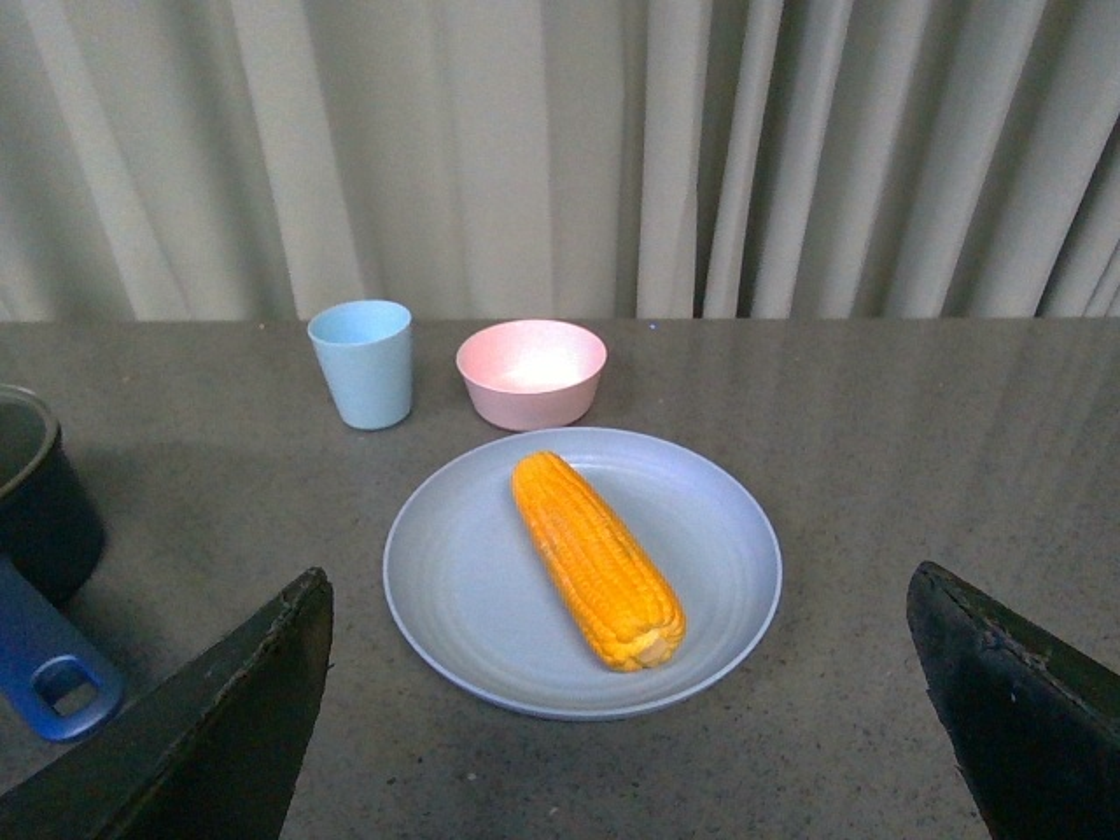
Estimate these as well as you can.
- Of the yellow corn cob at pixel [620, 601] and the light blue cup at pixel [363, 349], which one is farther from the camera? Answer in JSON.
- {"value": "light blue cup"}
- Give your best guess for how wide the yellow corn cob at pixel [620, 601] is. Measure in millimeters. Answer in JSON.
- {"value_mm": 48}
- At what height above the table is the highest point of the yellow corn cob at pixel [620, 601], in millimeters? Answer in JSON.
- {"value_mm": 50}
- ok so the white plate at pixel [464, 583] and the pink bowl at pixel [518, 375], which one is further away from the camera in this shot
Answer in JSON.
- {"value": "pink bowl"}
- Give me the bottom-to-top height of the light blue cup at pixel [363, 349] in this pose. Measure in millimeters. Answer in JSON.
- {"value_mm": 83}
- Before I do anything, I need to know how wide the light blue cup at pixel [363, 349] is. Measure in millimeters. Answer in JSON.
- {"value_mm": 68}
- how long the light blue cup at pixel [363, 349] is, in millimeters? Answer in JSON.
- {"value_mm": 105}
